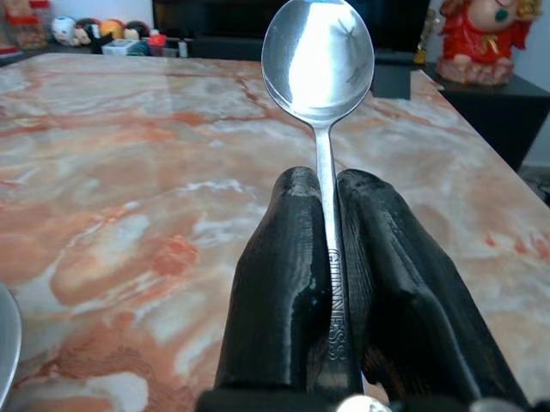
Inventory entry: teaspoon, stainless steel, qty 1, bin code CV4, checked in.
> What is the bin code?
The bin code is CV4.
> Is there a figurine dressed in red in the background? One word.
Yes
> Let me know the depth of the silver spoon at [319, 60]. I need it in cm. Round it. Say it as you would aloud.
Twelve centimetres.
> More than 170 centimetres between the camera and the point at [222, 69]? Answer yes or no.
No.
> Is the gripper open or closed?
Closed on a spoon handle
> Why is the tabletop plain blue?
The tabletop isn't plain blue; it has an orange, pink and white marbled pattern.
